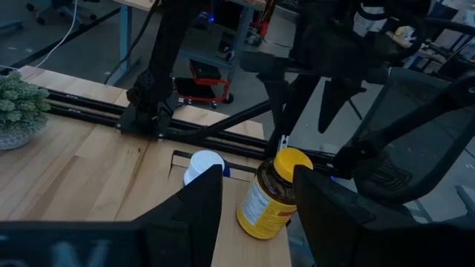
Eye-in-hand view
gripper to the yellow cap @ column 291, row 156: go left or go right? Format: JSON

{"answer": "right"}

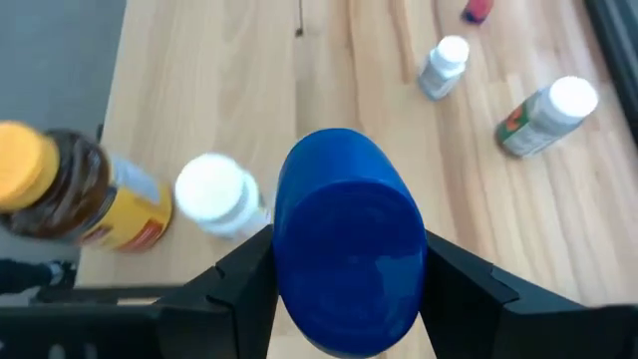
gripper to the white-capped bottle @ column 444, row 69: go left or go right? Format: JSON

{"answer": "right"}

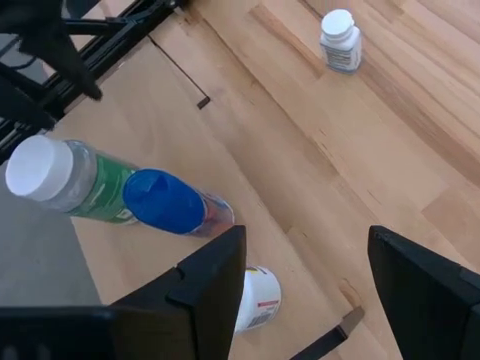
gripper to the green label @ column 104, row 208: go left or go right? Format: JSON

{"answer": "left"}

